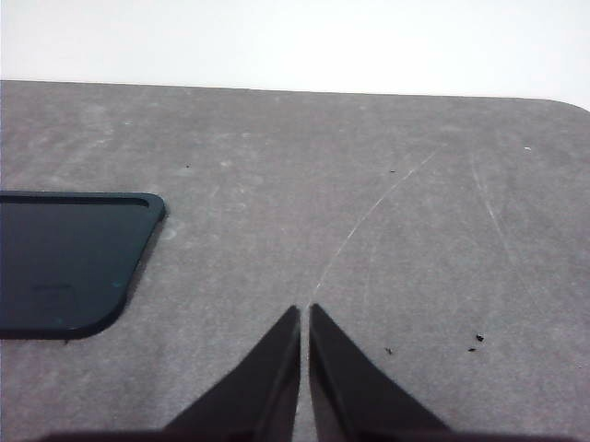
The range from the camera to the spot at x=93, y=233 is 33.6 cm.
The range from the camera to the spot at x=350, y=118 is 59.3 cm.
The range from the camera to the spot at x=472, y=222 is 38.2 cm.
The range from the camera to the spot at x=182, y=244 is 33.3 cm.
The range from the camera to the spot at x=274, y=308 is 28.0 cm.
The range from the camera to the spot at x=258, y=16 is 62.1 cm.
